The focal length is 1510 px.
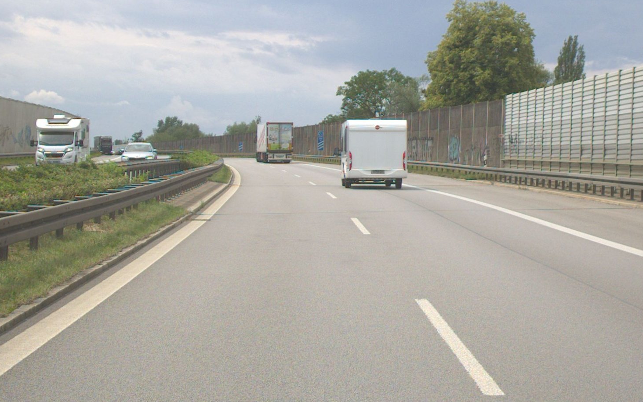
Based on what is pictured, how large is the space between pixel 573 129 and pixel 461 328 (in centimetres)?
4896

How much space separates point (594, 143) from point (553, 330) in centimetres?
4471

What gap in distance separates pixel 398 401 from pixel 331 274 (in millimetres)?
9424

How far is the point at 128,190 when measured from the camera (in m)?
27.1

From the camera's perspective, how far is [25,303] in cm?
1378

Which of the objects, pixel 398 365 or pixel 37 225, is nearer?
pixel 398 365

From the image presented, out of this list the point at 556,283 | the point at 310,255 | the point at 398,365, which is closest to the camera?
the point at 398,365

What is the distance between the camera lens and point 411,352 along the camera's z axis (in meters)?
11.6

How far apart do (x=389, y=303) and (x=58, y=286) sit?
132 inches

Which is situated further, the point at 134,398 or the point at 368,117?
the point at 368,117

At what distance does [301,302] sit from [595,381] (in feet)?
18.1

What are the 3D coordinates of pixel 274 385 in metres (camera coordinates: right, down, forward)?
(-0.31, 1.21, 9.97)

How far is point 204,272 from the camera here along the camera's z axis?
18.7 m

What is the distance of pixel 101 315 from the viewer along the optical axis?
45.7 feet

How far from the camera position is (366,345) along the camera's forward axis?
1201 centimetres

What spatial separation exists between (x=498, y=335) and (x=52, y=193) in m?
10.0

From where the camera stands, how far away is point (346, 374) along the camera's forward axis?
10.4 metres

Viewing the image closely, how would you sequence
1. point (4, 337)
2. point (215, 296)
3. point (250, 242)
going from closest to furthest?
point (4, 337) → point (215, 296) → point (250, 242)

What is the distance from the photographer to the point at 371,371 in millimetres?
10635

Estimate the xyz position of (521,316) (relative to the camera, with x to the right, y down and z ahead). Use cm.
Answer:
(188, 109, 1420)

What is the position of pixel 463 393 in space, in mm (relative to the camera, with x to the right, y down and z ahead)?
(908, 1224, 9654)

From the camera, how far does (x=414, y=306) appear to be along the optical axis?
15078 millimetres
